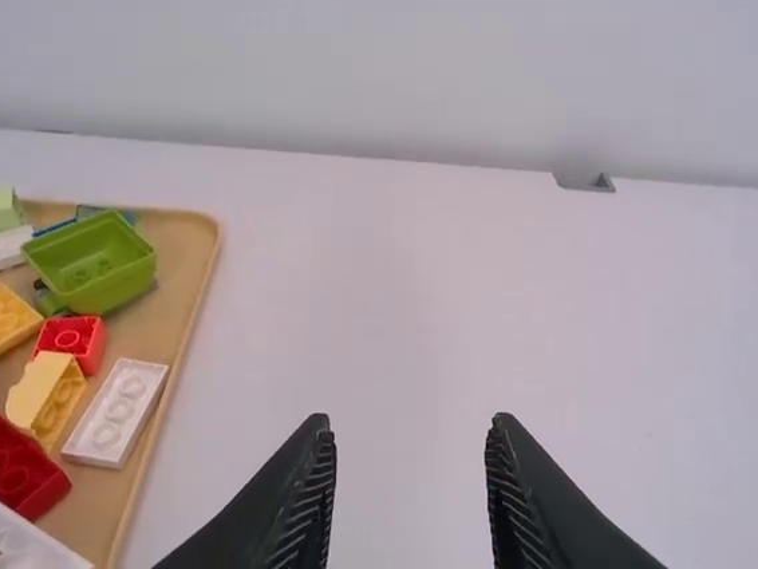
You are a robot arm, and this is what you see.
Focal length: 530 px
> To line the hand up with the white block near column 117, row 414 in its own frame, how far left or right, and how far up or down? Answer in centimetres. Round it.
Left by 17 centimetres / down by 15 centimetres.
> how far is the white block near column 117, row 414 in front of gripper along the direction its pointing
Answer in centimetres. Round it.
16 centimetres.
